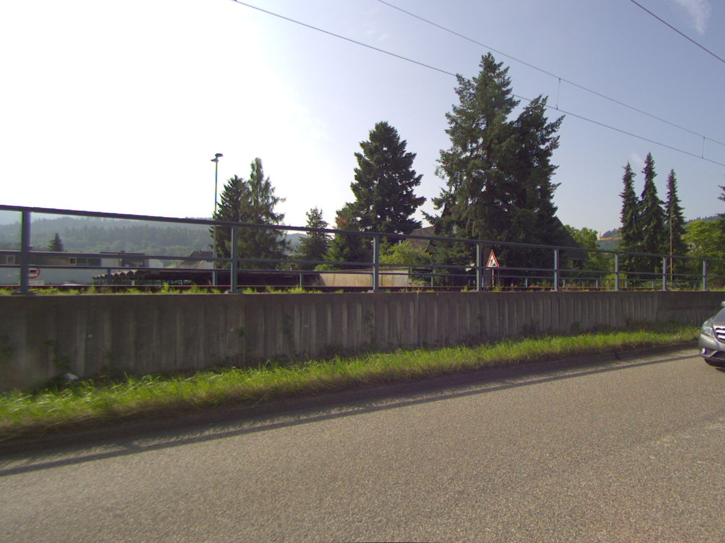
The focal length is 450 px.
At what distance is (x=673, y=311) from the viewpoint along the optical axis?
478 inches

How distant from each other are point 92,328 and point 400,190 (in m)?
67.2

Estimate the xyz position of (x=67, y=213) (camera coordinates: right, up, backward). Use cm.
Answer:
(-356, 67, -568)

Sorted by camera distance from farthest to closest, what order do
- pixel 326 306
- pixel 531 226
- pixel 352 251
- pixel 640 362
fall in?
pixel 352 251 > pixel 531 226 > pixel 640 362 > pixel 326 306

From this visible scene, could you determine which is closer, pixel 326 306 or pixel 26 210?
pixel 26 210

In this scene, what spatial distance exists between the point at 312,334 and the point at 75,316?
3035mm

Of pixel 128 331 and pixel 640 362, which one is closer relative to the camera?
pixel 128 331

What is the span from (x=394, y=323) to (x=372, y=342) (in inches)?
20.5

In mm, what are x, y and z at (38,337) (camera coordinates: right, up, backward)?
(-3727, -733, -5431)

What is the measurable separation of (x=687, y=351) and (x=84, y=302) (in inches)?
426

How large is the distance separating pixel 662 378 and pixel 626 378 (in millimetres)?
617

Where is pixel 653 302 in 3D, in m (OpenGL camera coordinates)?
(7.95, -0.83, -11.65)

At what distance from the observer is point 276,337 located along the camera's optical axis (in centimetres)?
676

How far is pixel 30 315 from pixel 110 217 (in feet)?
4.61

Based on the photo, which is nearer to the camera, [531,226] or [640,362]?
[640,362]

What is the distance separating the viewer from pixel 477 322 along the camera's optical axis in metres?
8.59

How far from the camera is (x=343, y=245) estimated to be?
4702 centimetres

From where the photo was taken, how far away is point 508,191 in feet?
111

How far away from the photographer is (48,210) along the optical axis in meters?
5.60

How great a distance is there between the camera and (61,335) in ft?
18.2

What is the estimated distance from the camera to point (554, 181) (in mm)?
33260

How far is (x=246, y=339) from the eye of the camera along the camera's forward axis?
654cm

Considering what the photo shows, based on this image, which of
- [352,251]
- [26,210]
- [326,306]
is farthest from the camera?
[352,251]
